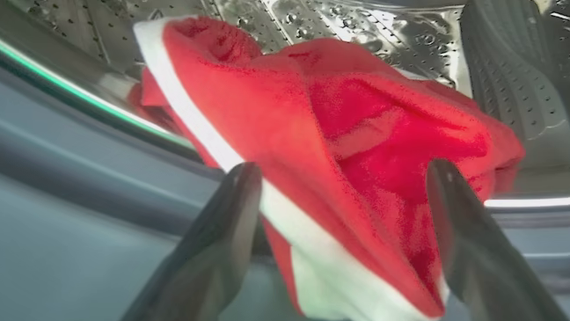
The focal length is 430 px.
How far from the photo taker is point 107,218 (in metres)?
0.146

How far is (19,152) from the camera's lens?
13.7 centimetres

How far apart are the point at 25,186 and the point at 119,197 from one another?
0.026 meters

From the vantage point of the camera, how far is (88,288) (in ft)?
0.434

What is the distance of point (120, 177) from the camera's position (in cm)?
15.1

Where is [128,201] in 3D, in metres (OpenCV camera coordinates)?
(-0.050, 0.013, 0.150)

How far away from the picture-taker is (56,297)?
0.127 meters

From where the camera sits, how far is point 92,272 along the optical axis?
13.6cm

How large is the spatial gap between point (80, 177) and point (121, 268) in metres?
0.032

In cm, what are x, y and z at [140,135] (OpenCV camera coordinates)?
(-5.0, -0.9, 15.7)

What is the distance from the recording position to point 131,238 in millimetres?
146

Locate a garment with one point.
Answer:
(325, 122)

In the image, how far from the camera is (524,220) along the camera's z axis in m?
0.154
